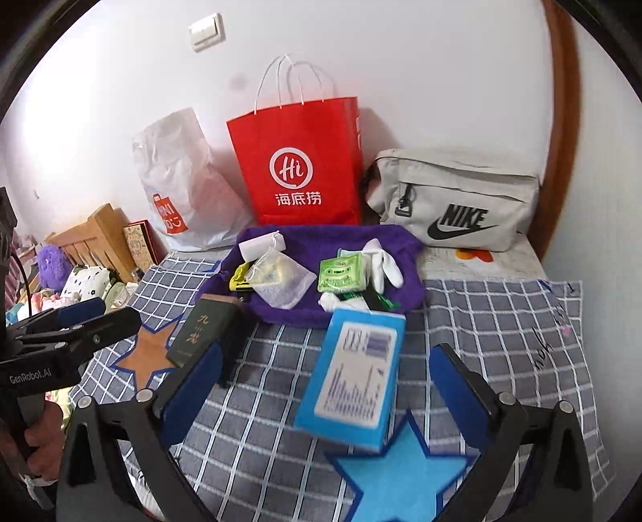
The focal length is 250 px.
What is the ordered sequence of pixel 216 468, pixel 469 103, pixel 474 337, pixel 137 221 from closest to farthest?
pixel 216 468 < pixel 474 337 < pixel 469 103 < pixel 137 221

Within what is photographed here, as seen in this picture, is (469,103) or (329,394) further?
(469,103)

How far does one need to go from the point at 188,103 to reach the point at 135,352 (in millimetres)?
583

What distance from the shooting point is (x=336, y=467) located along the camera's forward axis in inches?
8.21

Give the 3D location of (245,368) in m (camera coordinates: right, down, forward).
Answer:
(-0.114, 0.134, 0.317)

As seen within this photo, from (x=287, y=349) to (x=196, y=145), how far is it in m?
0.404

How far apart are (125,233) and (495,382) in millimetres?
1190

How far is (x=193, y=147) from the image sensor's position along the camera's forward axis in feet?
1.236

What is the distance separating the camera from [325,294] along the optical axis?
37.2 cm

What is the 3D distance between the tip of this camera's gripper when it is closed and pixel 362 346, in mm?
143

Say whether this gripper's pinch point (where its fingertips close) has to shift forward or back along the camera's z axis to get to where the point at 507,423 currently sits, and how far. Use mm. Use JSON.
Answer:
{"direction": "back", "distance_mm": 78}

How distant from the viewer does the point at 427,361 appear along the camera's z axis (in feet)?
0.954

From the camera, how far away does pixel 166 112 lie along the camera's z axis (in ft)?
1.490

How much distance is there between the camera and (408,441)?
0.221 m

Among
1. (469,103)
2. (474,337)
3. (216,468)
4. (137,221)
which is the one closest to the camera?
(216,468)

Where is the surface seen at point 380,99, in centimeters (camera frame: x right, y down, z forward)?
(11.0, -35.3, 40.3)

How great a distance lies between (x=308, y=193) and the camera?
0.455 m

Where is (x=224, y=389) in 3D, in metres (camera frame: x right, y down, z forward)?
(-0.141, 0.160, 0.294)

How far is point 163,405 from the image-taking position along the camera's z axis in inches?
2.38

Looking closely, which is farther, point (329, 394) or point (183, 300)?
point (183, 300)

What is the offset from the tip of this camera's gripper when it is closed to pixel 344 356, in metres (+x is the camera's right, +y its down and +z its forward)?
(0.018, 0.053, 0.127)

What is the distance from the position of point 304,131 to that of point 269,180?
12.6cm

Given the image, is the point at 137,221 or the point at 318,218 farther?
the point at 137,221

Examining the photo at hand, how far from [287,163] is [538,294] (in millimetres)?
520

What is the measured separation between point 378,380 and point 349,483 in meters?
0.125

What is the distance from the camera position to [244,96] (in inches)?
16.87

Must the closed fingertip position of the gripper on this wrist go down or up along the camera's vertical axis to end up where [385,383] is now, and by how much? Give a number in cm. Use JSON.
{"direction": "down", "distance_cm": 7.4}
